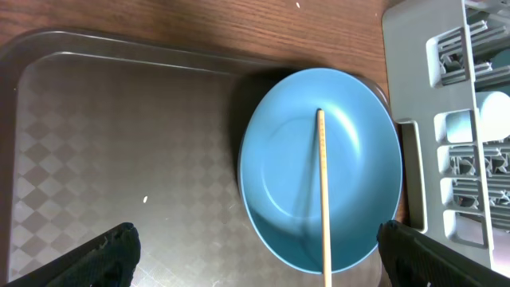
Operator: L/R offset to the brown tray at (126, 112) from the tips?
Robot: 11.5 centimeters to the left, more or less.
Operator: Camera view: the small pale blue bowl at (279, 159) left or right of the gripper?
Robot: Right, as far as I can tell.
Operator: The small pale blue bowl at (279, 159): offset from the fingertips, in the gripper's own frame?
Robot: Move 2.5 centimeters to the right, 6.8 centimeters down and 17.8 centimeters forward.
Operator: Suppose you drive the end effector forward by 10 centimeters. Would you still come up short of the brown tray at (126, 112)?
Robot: yep
